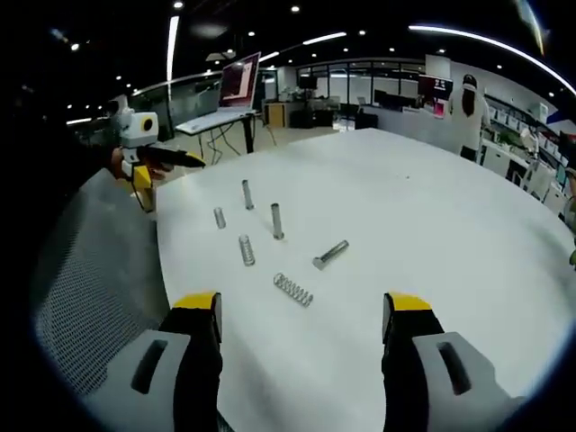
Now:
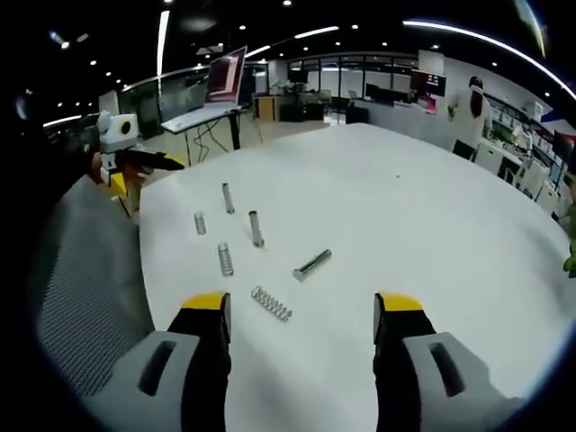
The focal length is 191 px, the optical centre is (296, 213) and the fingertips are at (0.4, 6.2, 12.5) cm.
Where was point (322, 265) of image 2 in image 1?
[341, 254]
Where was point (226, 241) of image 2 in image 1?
[247, 234]
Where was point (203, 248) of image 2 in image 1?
[224, 241]
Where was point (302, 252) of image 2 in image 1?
[321, 243]
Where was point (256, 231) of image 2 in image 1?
[278, 223]
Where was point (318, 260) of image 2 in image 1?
[336, 250]
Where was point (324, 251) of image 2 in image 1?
[342, 242]
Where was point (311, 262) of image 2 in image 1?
[330, 251]
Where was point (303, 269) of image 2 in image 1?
[323, 257]
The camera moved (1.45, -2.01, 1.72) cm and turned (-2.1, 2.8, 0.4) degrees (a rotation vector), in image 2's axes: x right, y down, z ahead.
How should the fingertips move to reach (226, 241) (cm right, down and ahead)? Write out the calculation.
In image 1: (247, 234)
Lens distortion: too large to triangulate
Depth ≈ 28.4 cm
Right of the camera ≈ -11.0 cm
Down from the camera ≈ 4.4 cm
Offset = (right, down, depth) - fingertips = (-11.0, 4.4, 28.4) - (0.4, 6.2, 12.5) = (-11.4, -1.8, 15.9) cm
Between the fingers? no
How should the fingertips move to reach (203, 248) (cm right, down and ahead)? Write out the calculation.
In image 1: (224, 241)
Lens distortion: too large to triangulate
Depth ≈ 27.1 cm
Right of the camera ≈ -14.5 cm
Down from the camera ≈ 5.5 cm
Offset = (right, down, depth) - fingertips = (-14.5, 5.5, 27.1) - (0.4, 6.2, 12.5) = (-14.9, -0.7, 14.6) cm
Between the fingers? no
